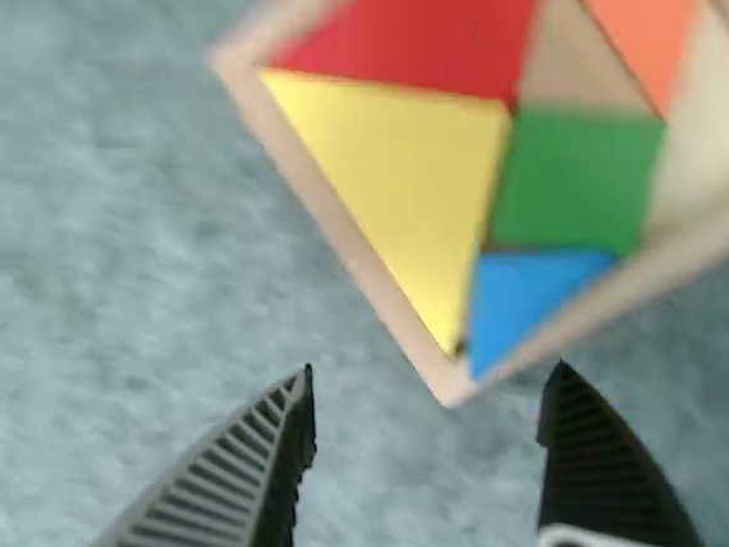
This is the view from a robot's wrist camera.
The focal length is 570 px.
Q1. If the camera were centred on the blue triangle at (522, 286) and should pan to centre the yellow triangle at (407, 157), which pan direction would be an error, right or left?
A1. right

Q2. With x increasing to the right across the image, is the x-coordinate of the green square greater than that of the yellow triangle at (407, 157)?
A2. yes

Q3. Sweeping your eyes across from the right edge, would the green square be seen after or before the midpoint?
A3. before

